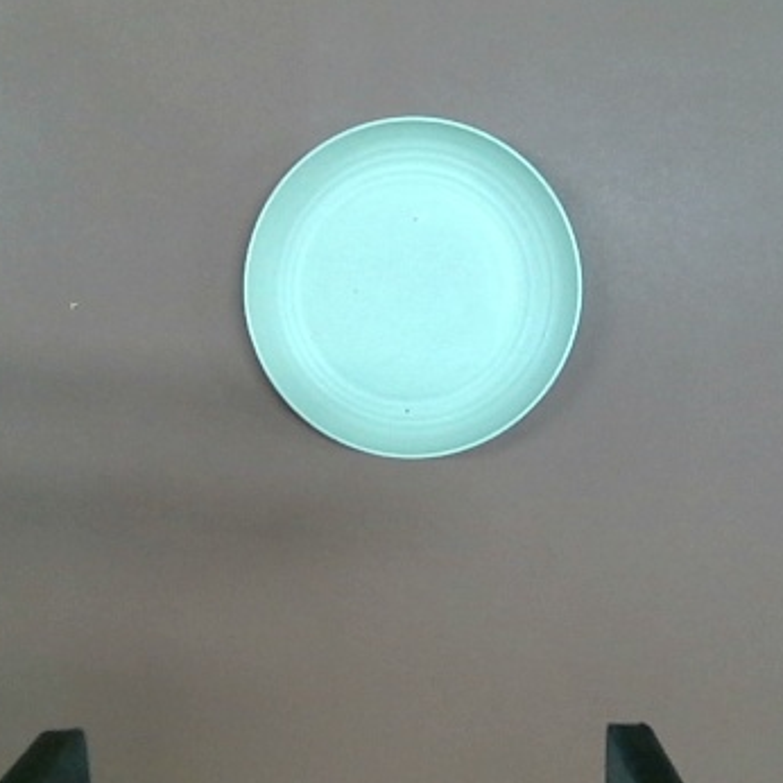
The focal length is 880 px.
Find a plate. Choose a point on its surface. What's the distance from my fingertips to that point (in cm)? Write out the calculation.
Where the fingertips would meet: pixel (348, 743), depth ≈ 16.4 cm
Plate: pixel (412, 263), depth ≈ 59.7 cm
Forward = object depth - fingertip depth = 59.7 - 16.4 = 43.3 cm
Right of the fingertips ≈ 1.5 cm
Down from the fingertips ≈ -16.9 cm
Straight-line distance = sqrt(forward^2 + right^2 + down^2) = sqrt(43.3^2 + 1.5^2 + (-16.9)^2) = 46.5 cm
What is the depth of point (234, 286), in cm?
60.8
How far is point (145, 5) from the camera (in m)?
0.582
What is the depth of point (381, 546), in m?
0.633
